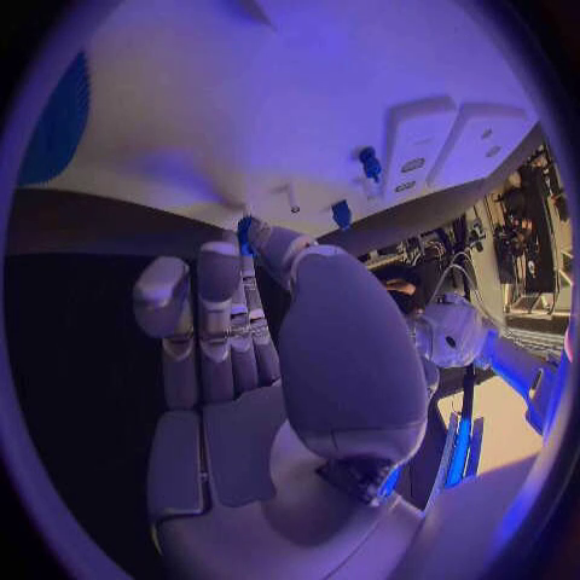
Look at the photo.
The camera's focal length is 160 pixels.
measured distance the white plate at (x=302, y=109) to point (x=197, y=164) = 64 mm
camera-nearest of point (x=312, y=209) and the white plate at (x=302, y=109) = The white plate at (x=302, y=109)
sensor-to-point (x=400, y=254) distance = 1260 mm
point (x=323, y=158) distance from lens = 102 mm
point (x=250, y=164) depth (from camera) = 92 mm
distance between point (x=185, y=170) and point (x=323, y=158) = 92 mm
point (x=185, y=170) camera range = 78 mm
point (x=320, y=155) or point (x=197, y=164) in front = Point (x=197, y=164)
